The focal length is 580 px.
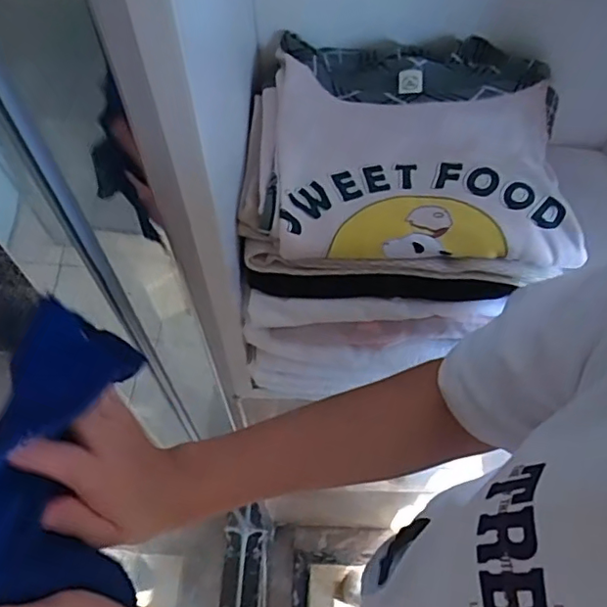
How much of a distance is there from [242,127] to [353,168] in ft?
0.372

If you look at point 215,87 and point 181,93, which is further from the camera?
point 215,87

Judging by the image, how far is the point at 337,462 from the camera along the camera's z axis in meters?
0.417

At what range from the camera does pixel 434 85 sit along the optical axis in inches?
20.06

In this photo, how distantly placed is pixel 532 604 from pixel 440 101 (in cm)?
39.9

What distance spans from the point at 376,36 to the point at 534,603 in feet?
1.525

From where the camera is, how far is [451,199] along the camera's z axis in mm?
450

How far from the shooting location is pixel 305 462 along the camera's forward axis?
413 millimetres

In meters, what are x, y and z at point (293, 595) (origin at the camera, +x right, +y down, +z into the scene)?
(-0.023, 0.650, 1.298)

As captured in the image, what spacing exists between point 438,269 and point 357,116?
0.524 feet

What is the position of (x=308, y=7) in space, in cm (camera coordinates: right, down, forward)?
(0.5, -24.9, 49.0)

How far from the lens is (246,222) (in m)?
0.475

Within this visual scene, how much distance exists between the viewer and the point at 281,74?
532 mm

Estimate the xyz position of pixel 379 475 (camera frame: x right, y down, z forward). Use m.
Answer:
(0.056, 0.127, 0.430)

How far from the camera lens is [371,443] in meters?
0.419

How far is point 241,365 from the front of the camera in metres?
0.607

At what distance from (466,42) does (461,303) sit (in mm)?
245

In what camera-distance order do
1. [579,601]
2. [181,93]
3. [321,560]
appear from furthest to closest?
[321,560], [181,93], [579,601]

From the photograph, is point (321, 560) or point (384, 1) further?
point (321, 560)

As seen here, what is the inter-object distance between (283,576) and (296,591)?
0.043 metres

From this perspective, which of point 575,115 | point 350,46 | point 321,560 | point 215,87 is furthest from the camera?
point 321,560

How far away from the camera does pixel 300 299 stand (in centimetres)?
50.8

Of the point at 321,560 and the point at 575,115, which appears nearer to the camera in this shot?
the point at 575,115
